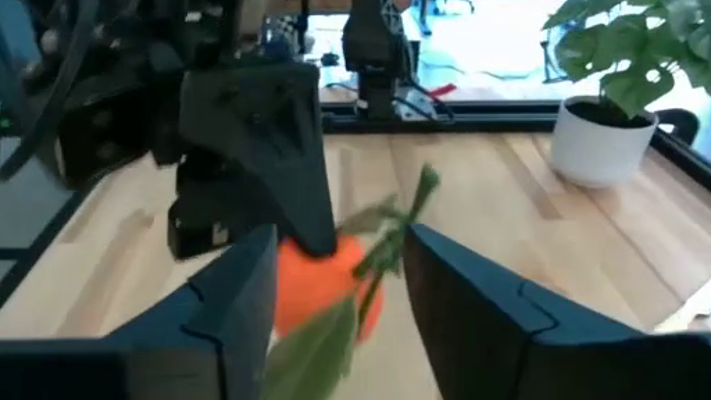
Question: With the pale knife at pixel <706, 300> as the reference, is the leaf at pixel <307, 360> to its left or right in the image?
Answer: left

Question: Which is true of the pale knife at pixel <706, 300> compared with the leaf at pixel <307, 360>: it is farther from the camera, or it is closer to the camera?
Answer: farther

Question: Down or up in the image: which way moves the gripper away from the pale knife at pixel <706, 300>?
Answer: up

